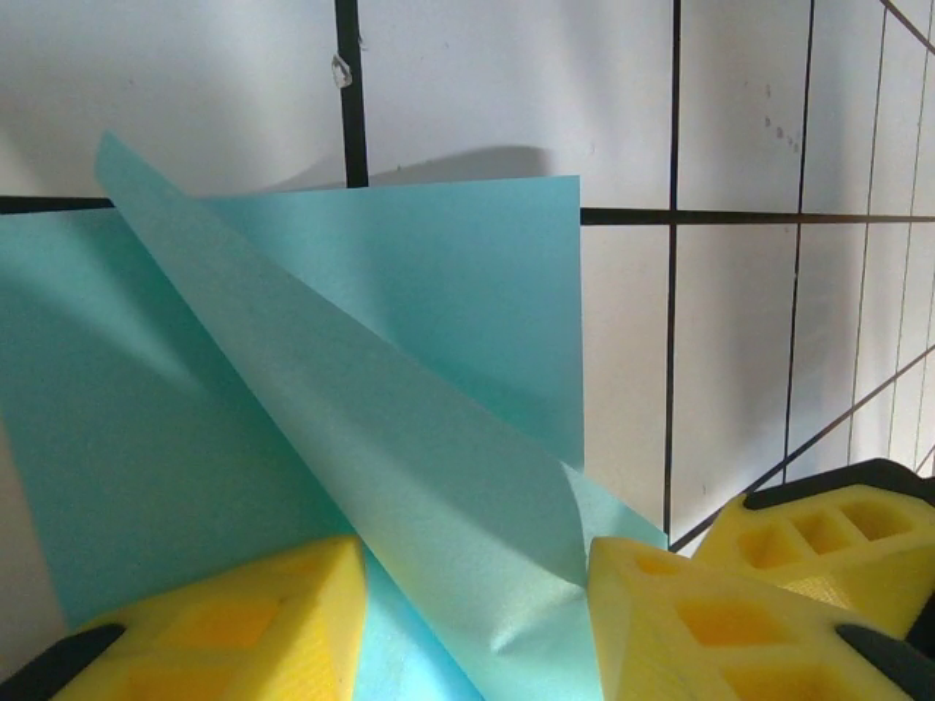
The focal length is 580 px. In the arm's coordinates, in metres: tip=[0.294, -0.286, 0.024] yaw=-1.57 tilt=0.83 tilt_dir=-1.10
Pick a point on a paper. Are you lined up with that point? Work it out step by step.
Paper: at (465, 510)
Where the gripper would land, going straight down: (473, 564)
Gap right in the image ≈ -0.006 m
Gap up in the image ≈ 0.012 m
Image right, in the arm's axes = (cos(yaw), sin(yaw)) = (cos(-1.57), sin(-1.57)) = (0.001, -1.000)
Image up, in the arm's axes = (-sin(yaw), cos(yaw)) = (1.000, 0.001)
Move = gap right × image right + gap up × image up = -0.006 × (0.001, -1.000) + 0.012 × (1.000, 0.001) = (0.012, 0.006) m
Goal = tip + move = (0.294, -0.286) + (0.012, 0.006) = (0.306, -0.280) m
Length of the move = √(0.012² + 0.006²) = 0.013 m
Lined up (within 0.02 m)? 0.013 < 0.02, so yes
